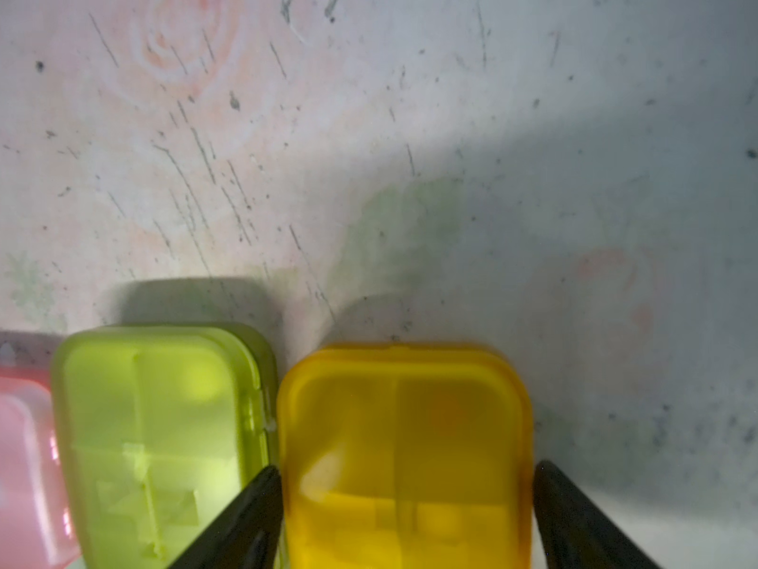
To point straight at the closed orange pillbox at 403,444, the robot's hand shifts in its camera picture up.
